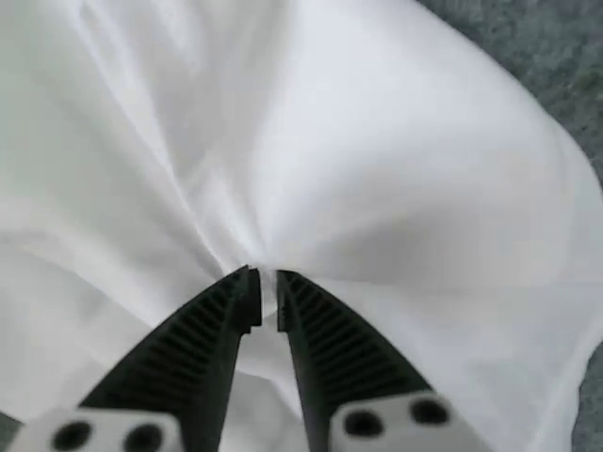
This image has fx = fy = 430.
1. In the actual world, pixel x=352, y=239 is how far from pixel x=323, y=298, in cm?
2.6 cm.
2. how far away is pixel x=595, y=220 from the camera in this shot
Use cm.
12.1 cm.
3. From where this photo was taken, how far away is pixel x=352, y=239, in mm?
131 mm.
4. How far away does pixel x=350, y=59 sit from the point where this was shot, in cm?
11.1 cm.
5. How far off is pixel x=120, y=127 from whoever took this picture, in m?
0.122 m.
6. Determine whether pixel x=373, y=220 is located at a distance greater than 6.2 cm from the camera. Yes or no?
Yes.
